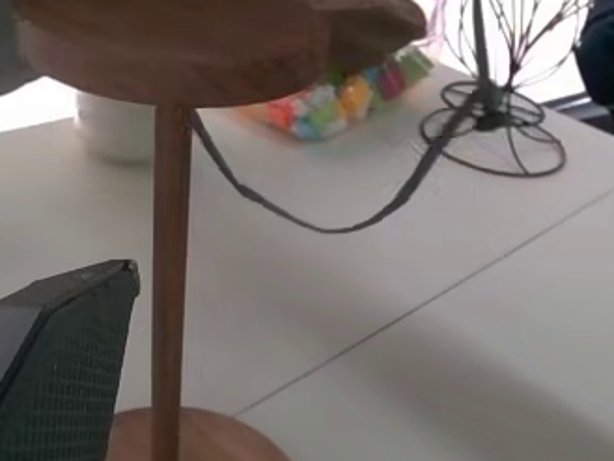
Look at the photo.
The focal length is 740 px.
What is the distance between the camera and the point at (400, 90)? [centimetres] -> I'd estimate 77 cm.
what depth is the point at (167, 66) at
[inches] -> Depth: 7 in.
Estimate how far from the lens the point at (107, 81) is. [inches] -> 7 in or so.
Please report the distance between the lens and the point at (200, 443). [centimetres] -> It's roughly 36 cm from the lens.
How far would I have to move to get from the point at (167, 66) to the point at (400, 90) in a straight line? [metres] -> Approximately 0.63 m.
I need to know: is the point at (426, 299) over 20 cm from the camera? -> yes
